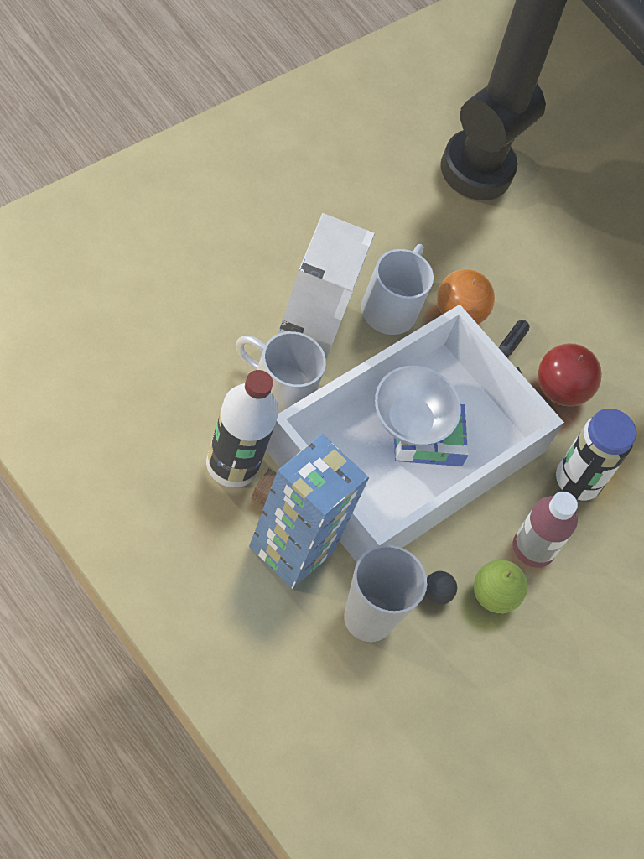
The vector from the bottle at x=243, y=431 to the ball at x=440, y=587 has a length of 1.0 feet.
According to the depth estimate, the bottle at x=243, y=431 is 6.6 feet from the camera.
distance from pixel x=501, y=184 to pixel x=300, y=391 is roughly 1.5 feet
